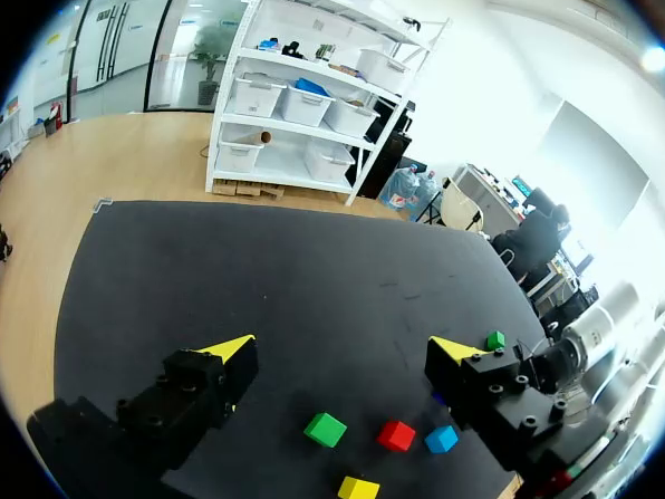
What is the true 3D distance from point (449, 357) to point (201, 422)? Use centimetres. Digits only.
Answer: 9.1
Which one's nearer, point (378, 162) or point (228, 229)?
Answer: point (228, 229)
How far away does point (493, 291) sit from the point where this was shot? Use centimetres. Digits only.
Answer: 55.7
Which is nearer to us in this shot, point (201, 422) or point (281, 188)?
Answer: point (201, 422)
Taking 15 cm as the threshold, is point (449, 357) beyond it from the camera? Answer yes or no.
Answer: No
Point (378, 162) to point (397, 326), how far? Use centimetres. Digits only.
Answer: 173.8
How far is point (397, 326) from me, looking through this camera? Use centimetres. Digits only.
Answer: 35.4
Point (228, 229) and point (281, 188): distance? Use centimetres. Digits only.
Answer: 140.8
